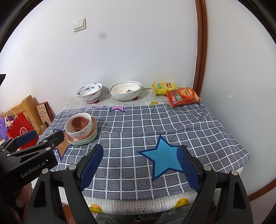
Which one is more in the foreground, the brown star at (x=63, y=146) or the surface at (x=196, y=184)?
the surface at (x=196, y=184)
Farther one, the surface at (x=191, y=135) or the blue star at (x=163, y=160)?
the surface at (x=191, y=135)
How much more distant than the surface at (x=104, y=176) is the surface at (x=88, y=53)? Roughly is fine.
~27 cm
